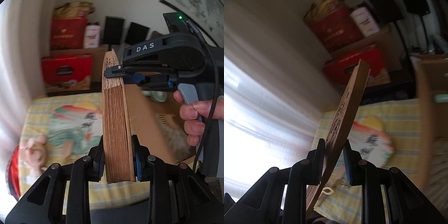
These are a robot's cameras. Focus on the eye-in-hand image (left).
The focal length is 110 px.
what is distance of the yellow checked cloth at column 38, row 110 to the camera Approximately 32.7cm.
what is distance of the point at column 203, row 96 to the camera Approximately 8.1cm.
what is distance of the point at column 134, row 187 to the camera Approximately 21.7cm.
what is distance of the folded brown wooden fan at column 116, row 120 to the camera Approximately 11.3cm.
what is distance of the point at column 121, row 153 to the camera Approximately 9.5cm.
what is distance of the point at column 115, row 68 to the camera Approximately 13.8cm.
